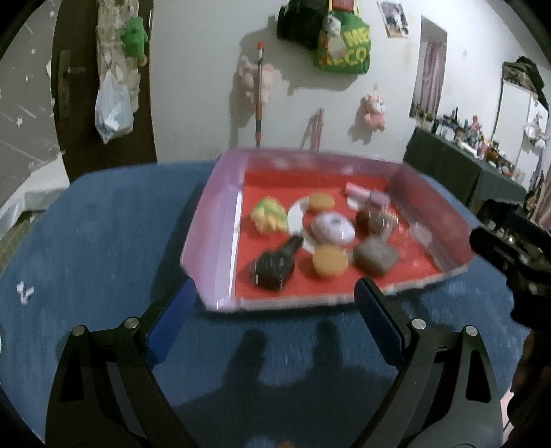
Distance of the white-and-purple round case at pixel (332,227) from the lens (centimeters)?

about 23.4 centimeters

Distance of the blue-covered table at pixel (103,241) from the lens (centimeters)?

about 21.8 centimeters

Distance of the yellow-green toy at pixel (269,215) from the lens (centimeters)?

about 23.7 centimeters

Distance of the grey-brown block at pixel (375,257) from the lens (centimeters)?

about 20.8 centimeters

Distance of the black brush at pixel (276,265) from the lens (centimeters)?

about 18.8 centimeters

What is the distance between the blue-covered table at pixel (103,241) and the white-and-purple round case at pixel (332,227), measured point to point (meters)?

about 0.296 meters

